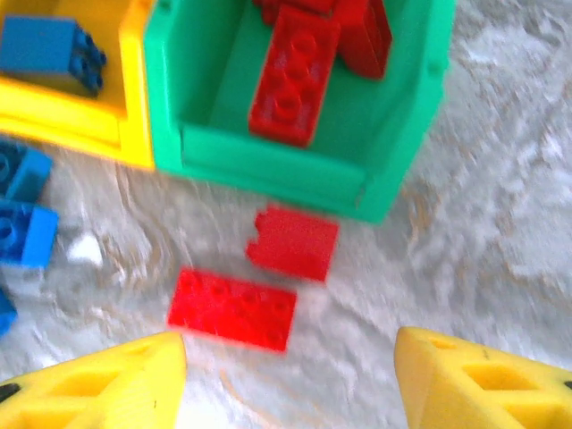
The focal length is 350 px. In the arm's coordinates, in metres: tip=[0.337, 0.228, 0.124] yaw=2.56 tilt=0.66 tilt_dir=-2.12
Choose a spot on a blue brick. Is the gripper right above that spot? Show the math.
Blue brick: pixel (42, 46)
Spot straight below the gripper: (295, 321)
Gap right in the image ≈ -0.133 m
Gap up in the image ≈ 0.147 m
Image right, in the arm's axes = (cos(yaw), sin(yaw)) = (cos(2.56), sin(2.56)) = (-0.836, 0.549)
Image up, in the arm's axes = (-sin(yaw), cos(yaw)) = (-0.549, -0.836)
Move = gap right × image right + gap up × image up = -0.133 × (-0.836, 0.549) + 0.147 × (-0.549, -0.836) = (0.030, -0.196) m
Goal = tip + move = (0.337, 0.228) + (0.030, -0.196) = (0.367, 0.032) m
Length of the move = √(0.030² + (-0.196)²) = 0.198 m
Lined up (within 0.02 m)? 0.198 ≥ 0.02, so no
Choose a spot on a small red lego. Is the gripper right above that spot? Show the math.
Small red lego: pixel (284, 113)
Spot straight below the gripper: (295, 321)
Gap right in the image ≈ -0.003 m
Gap up in the image ≈ 0.099 m
Image right, in the arm's axes = (cos(yaw), sin(yaw)) = (cos(2.56), sin(2.56)) = (-0.836, 0.549)
Image up, in the arm's axes = (-sin(yaw), cos(yaw)) = (-0.549, -0.836)
Move = gap right × image right + gap up × image up = -0.003 × (-0.836, 0.549) + 0.099 × (-0.549, -0.836) = (-0.052, -0.084) m
Goal = tip + move = (0.337, 0.228) + (-0.052, -0.084) = (0.285, 0.144) m
Length of the move = √((-0.052)² + (-0.084)²) = 0.099 m
Lined up (within 0.02 m)? 0.099 ≥ 0.02, so no
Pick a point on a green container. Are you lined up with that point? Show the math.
Green container: pixel (206, 45)
Spot straight below the gripper: (295, 321)
Gap right in the image ≈ -0.042 m
Gap up in the image ≈ 0.140 m
Image right, in the arm's axes = (cos(yaw), sin(yaw)) = (cos(2.56), sin(2.56)) = (-0.836, 0.549)
Image up, in the arm's axes = (-sin(yaw), cos(yaw)) = (-0.549, -0.836)
Move = gap right × image right + gap up × image up = -0.042 × (-0.836, 0.549) + 0.140 × (-0.549, -0.836) = (-0.042, -0.140) m
Goal = tip + move = (0.337, 0.228) + (-0.042, -0.140) = (0.295, 0.088) m
Length of the move = √((-0.042)² + (-0.140)²) = 0.146 m
Lined up (within 0.02 m)? 0.146 ≥ 0.02, so no
